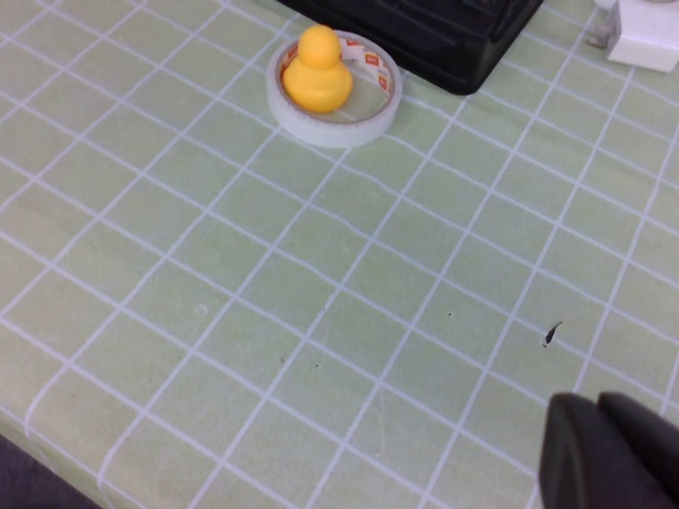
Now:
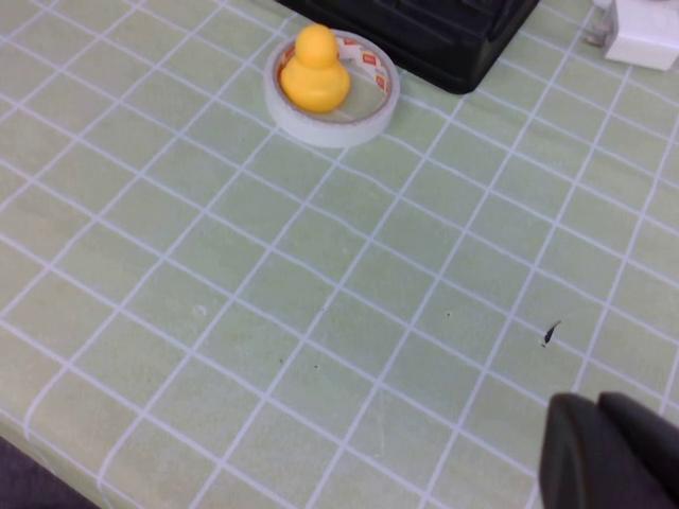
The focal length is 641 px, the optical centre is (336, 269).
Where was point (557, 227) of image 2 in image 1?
[559, 228]
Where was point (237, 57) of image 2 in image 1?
[239, 58]
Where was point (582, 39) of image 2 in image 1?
[585, 41]
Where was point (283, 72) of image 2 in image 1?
[286, 73]
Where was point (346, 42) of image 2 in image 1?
[349, 43]
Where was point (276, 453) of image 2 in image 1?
[276, 452]
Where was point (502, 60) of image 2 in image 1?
[504, 62]
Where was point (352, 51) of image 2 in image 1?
[355, 52]
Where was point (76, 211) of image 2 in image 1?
[79, 210]
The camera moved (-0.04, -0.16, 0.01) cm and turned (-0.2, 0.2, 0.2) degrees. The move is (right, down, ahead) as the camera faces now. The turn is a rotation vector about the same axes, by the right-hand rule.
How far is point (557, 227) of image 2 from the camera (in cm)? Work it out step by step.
Same point in image 1: (559, 228)
Lens distortion: small
Corrected for the turn = (559, 228) rotated by (0.2, -0.2, -0.2) degrees = (556, 225)
Shift in y = 225 − 227 = -2 px, too small to triangulate
Estimated depth ≈ 42.1 cm
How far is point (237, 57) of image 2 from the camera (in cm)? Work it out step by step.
Same point in image 1: (239, 58)
Lens distortion: small
Corrected for the turn = (239, 58) rotated by (0.2, -0.2, -0.2) degrees = (236, 56)
Shift in x = 236 − 237 = -1 px, too small to triangulate
Estimated depth ≈ 46.3 cm
